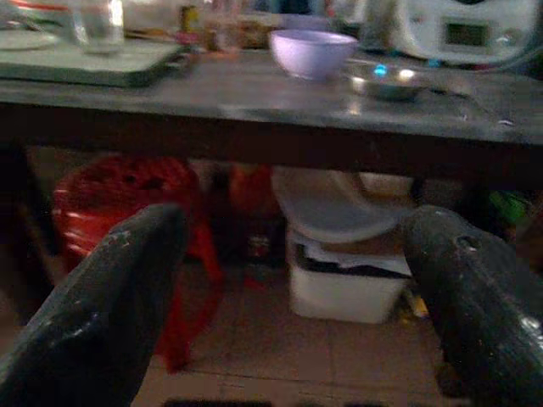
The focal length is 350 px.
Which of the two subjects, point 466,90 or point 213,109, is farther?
point 466,90

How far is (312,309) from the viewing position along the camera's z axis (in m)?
0.991

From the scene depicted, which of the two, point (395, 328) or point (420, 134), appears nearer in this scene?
point (420, 134)

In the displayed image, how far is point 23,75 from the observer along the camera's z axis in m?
0.453

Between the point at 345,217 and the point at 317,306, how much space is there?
0.266m

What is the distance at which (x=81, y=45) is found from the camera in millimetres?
549

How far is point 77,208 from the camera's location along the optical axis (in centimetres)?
64.7

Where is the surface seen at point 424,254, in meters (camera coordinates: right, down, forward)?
(0.038, 0.013, 0.086)

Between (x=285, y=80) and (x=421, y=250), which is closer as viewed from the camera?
(x=421, y=250)

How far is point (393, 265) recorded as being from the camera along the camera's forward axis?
906 millimetres

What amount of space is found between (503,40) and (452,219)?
869mm

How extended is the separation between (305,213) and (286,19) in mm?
483

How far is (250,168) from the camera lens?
100.0 centimetres

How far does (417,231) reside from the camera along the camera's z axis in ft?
0.301

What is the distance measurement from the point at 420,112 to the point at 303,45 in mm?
197

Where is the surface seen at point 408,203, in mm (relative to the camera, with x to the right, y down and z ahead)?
(404, 2, 1036)

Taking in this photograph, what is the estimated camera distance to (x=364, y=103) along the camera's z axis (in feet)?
1.573
